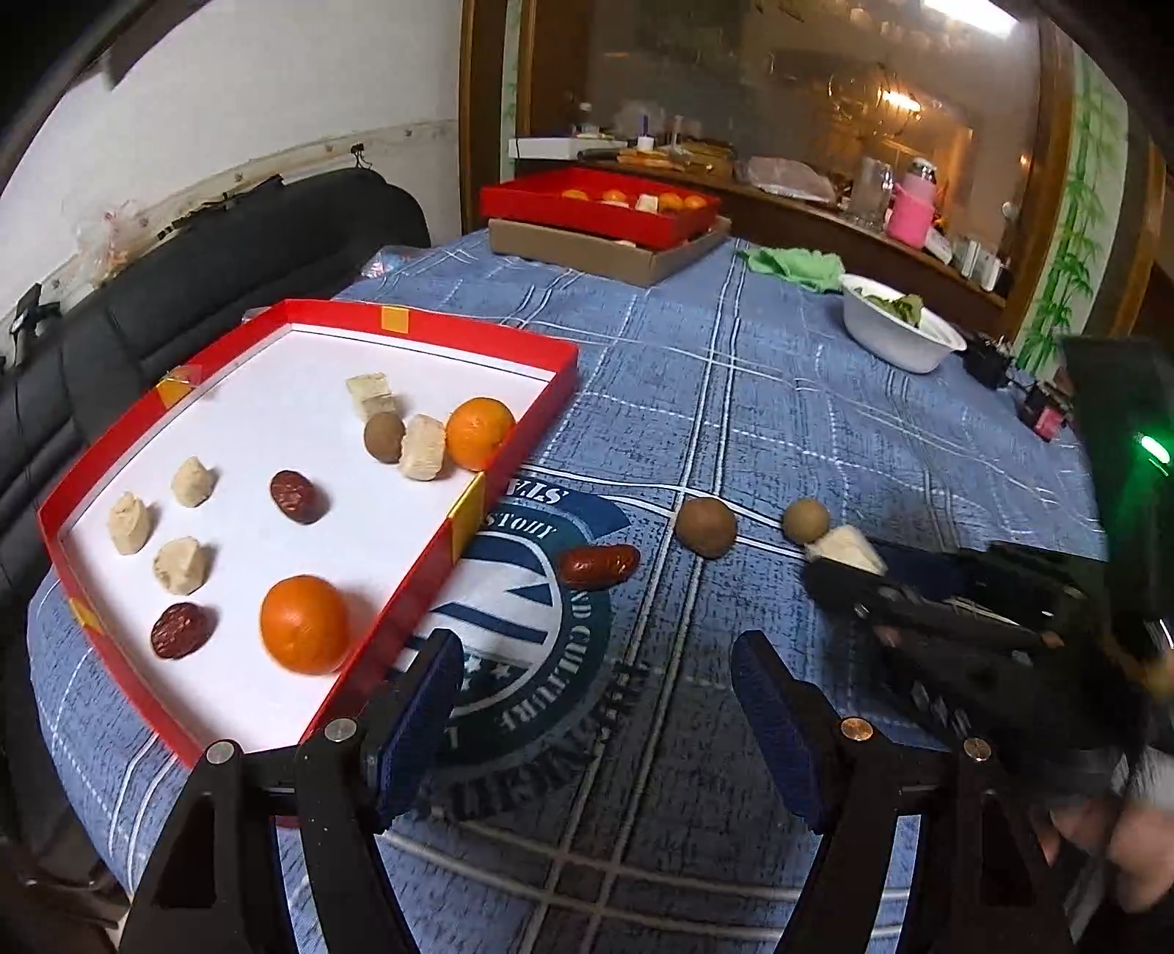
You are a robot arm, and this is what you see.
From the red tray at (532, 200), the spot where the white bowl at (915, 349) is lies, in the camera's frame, 360 millimetres right, 189 millimetres down and 83 millimetres back.
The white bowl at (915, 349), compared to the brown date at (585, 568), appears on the right side in the image.
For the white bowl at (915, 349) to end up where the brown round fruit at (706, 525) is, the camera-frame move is 252 millimetres left, 159 millimetres down and 141 millimetres back.
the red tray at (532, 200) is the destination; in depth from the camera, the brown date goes farther
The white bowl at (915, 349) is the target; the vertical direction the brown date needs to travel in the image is up.
